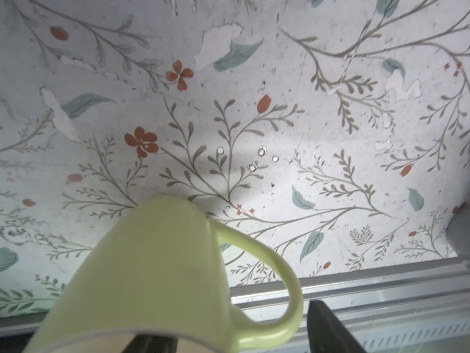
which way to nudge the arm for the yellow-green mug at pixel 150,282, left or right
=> left
